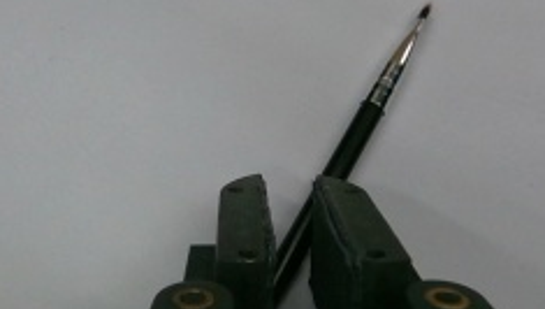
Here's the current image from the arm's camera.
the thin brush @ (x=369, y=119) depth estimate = 126 millimetres
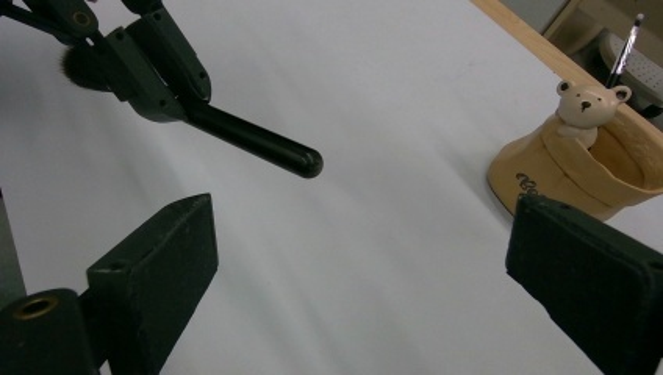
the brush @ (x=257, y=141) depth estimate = 136 millimetres
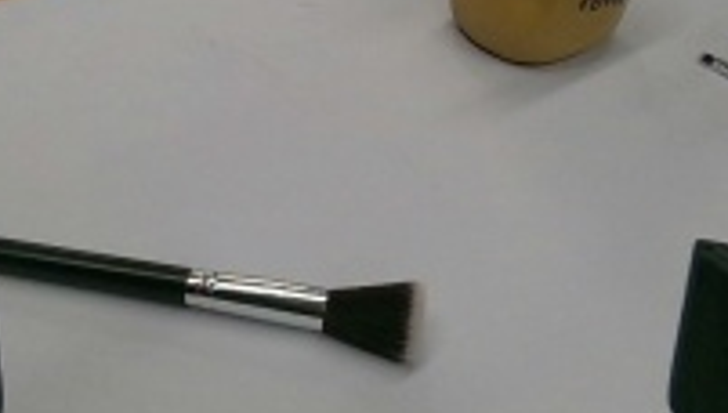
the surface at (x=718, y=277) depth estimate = 90 millimetres
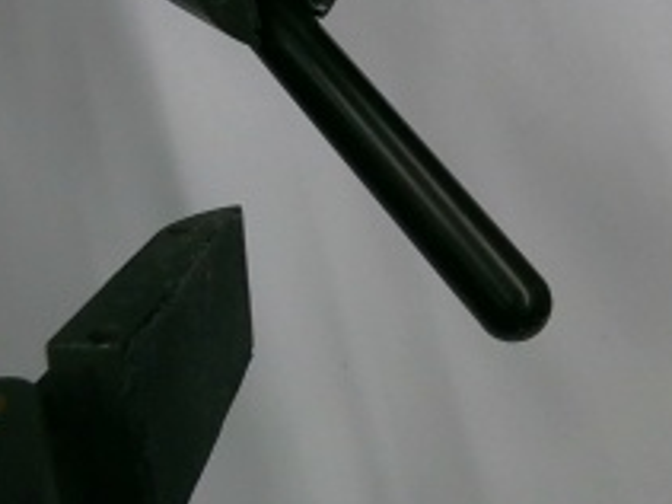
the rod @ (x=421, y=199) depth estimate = 106 millimetres
